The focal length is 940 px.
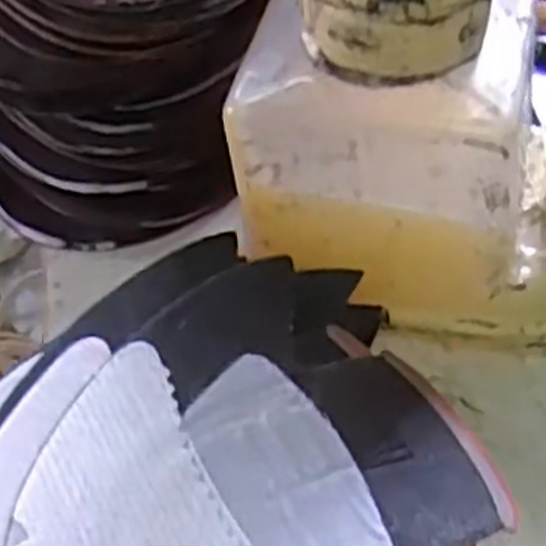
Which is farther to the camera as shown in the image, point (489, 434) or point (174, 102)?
point (174, 102)

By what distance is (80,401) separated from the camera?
1.114 ft

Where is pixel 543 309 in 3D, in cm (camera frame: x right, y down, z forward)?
(11.8, 1.6, 40.5)

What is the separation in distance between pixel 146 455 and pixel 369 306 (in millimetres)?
139

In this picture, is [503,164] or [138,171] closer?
[503,164]

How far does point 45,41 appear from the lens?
406 mm

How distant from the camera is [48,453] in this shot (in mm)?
326

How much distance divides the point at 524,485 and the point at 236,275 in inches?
5.86

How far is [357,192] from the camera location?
0.380 m

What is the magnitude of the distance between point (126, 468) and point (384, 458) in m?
0.094

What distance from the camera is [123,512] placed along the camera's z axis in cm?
31.3

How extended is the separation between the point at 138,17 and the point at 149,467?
0.183 m

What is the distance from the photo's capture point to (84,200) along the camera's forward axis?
1.562 feet

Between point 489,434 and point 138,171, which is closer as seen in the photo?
point 489,434

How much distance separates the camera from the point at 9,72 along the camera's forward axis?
0.426 m

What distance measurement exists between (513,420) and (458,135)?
0.136 m

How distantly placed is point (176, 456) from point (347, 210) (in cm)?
12.6

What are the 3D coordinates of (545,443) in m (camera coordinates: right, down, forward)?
(0.119, 0.074, 0.405)

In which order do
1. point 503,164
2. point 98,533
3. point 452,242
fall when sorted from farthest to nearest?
point 452,242
point 503,164
point 98,533

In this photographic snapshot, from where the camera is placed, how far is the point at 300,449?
336 millimetres

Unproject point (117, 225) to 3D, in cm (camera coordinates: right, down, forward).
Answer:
(-7.7, -2.4, 47.0)

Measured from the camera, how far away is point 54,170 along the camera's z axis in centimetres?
47.0

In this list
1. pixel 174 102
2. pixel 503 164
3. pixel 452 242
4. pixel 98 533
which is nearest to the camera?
pixel 98 533
